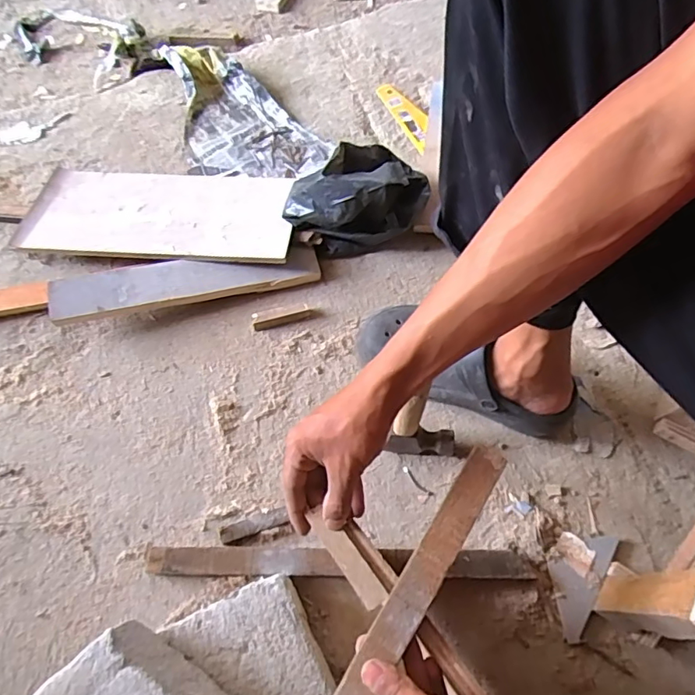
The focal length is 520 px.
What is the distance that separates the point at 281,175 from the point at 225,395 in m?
0.379

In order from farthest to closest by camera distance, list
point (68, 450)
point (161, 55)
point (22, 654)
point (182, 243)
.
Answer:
point (161, 55) → point (182, 243) → point (68, 450) → point (22, 654)

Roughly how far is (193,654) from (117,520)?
196 mm

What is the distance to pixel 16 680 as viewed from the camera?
0.545 meters

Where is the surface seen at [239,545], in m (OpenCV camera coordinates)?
(-0.123, 0.225, 0.589)

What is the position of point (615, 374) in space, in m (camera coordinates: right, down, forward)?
(0.350, 0.035, 0.679)

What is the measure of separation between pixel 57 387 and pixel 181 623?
359 mm

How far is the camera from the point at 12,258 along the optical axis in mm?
769

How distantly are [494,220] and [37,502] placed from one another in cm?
60.8

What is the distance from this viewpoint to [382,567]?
1.408 ft

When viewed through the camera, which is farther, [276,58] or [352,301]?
[276,58]

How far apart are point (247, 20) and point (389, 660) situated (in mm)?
1143

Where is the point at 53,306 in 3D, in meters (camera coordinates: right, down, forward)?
(-0.382, -0.053, 0.673)

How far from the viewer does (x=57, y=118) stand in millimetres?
888

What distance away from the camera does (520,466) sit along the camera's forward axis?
630mm

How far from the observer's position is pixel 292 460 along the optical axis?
0.427 meters

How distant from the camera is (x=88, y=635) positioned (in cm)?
56.3

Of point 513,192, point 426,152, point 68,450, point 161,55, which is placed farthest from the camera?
point 161,55

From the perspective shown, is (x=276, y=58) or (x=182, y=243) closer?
(x=182, y=243)

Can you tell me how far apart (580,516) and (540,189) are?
1.436 ft

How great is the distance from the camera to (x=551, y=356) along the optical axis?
543 mm

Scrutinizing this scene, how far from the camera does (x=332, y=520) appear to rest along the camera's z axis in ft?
1.394

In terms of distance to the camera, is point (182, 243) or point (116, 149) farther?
point (116, 149)
